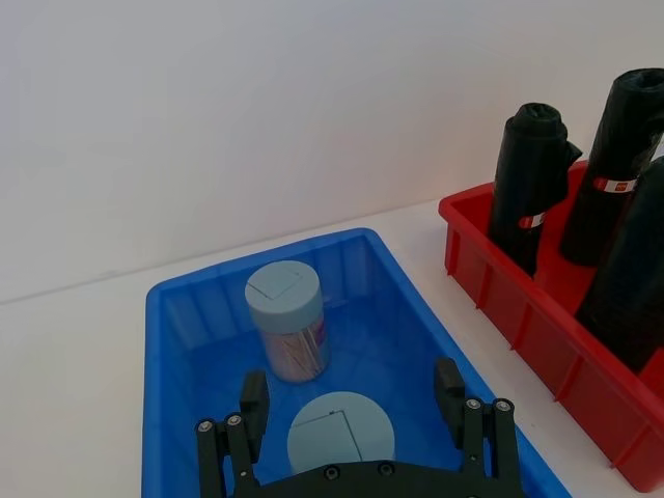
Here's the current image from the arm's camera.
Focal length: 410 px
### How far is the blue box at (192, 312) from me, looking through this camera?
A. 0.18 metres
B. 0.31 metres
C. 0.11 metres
B

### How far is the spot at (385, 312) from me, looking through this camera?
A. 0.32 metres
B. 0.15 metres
A

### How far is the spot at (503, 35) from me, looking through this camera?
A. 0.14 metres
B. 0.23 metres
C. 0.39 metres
C

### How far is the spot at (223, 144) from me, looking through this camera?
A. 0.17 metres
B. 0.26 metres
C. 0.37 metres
C

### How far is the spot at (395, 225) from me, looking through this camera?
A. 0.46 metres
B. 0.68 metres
A

